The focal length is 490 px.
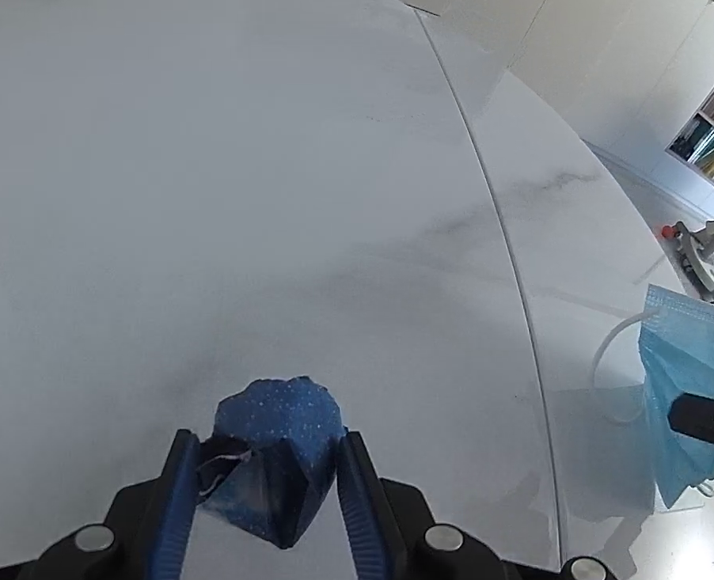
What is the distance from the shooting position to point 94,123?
259mm

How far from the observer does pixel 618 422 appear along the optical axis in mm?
275

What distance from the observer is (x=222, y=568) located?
15.5 cm

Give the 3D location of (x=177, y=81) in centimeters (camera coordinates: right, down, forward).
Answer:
(-12.0, -15.1, 30.7)

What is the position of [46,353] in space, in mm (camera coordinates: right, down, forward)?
(-130, 25, 174)

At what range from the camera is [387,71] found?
1.348 ft

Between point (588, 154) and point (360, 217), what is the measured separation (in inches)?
13.35

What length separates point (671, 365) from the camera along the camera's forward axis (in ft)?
0.768

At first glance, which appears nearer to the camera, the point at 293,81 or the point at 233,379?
the point at 233,379

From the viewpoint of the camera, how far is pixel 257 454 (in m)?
0.107

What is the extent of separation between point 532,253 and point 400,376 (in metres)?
0.157

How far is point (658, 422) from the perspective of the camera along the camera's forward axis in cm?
24.3

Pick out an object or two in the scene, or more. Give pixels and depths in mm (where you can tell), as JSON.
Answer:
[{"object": "crumpled dark blue wrapper", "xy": [275, 456], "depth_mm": 108}, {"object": "white marble table", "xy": [77, 214], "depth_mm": 218}, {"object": "mask", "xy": [697, 354]}]

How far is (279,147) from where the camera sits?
297 millimetres

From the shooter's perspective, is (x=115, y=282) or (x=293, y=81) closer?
(x=115, y=282)

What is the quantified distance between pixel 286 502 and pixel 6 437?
12.5 centimetres

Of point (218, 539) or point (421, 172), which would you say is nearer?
point (218, 539)

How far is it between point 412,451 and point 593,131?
8.517ft
